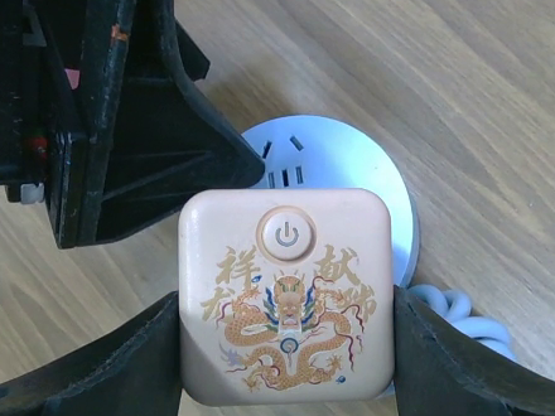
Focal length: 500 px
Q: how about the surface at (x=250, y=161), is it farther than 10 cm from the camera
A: yes
